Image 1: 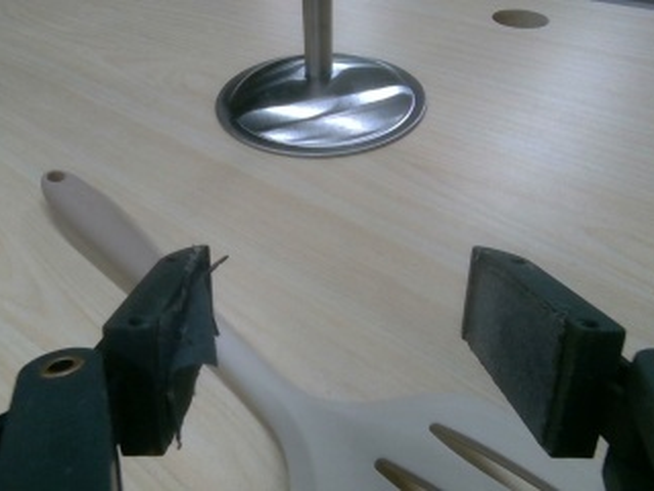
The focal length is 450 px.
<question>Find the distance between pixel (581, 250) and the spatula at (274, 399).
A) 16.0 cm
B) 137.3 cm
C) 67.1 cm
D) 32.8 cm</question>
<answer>A</answer>
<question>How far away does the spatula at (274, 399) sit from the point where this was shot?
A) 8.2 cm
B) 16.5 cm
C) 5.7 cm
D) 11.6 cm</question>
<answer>B</answer>
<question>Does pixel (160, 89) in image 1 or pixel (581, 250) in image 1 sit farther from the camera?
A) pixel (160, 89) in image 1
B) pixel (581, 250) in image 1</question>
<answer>A</answer>
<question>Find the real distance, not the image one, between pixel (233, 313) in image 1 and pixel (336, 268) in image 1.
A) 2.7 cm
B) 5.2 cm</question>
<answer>B</answer>
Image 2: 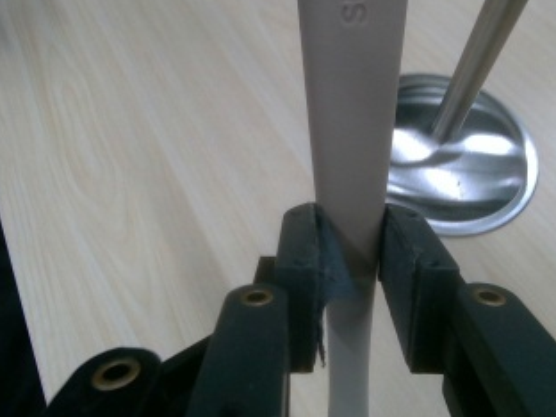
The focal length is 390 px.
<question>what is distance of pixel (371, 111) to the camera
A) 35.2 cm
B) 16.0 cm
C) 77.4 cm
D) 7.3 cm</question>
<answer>D</answer>
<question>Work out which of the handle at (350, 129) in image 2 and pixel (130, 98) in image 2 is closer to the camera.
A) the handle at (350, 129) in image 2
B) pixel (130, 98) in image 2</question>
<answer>A</answer>
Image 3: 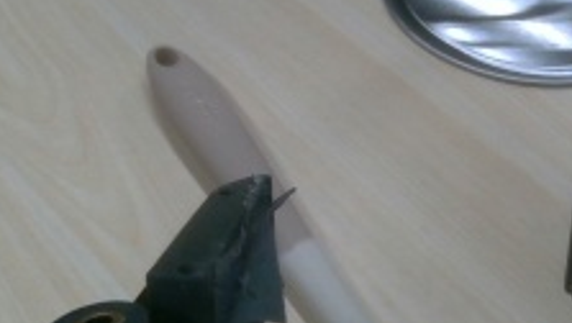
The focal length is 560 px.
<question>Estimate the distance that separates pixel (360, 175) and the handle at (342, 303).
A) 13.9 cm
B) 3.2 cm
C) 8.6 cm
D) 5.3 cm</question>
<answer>D</answer>
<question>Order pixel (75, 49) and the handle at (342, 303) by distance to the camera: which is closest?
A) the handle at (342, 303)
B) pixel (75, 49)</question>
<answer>A</answer>
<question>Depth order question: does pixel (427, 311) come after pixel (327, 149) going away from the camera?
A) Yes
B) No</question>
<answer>B</answer>
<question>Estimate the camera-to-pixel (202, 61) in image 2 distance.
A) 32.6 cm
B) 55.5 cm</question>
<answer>A</answer>
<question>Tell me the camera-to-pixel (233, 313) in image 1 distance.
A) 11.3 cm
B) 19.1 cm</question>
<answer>B</answer>
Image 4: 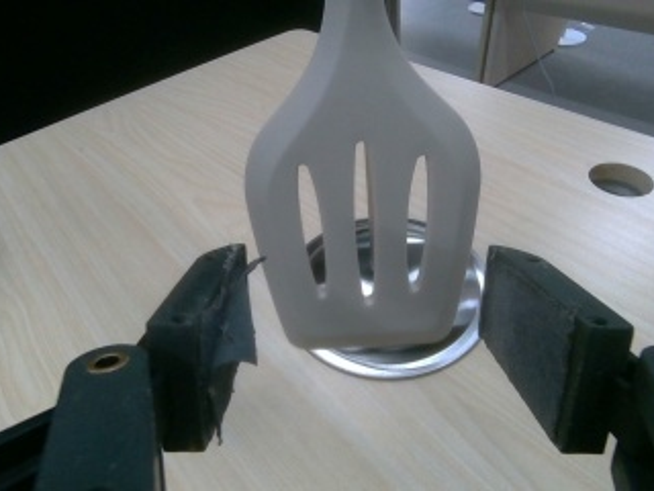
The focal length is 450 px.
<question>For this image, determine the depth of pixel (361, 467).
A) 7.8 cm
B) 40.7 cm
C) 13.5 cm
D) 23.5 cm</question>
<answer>D</answer>
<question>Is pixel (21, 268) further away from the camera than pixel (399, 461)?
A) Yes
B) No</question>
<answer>A</answer>
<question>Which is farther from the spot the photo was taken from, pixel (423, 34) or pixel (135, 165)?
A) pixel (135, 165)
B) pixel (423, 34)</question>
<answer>B</answer>
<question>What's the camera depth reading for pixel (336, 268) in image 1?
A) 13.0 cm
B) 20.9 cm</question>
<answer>B</answer>
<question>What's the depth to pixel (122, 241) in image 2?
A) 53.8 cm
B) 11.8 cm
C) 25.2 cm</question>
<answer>C</answer>
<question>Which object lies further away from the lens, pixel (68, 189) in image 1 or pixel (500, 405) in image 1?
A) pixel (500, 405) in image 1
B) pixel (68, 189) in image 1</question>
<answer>B</answer>
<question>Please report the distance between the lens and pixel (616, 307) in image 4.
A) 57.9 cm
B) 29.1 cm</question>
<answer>B</answer>
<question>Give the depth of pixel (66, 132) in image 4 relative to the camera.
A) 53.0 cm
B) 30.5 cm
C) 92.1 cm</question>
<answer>A</answer>
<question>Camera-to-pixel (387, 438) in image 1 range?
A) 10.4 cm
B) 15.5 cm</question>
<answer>B</answer>
